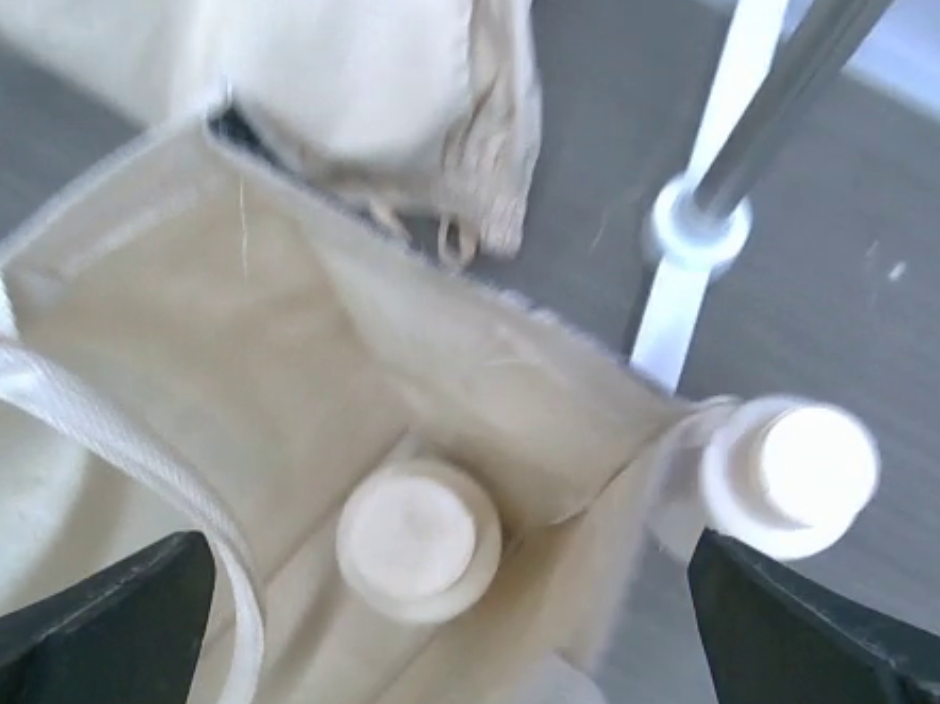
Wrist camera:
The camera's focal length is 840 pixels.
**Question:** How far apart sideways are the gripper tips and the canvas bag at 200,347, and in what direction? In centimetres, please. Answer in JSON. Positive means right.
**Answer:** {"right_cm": -8.9}

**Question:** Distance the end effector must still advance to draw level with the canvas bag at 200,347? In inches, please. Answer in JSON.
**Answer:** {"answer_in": 5.3}

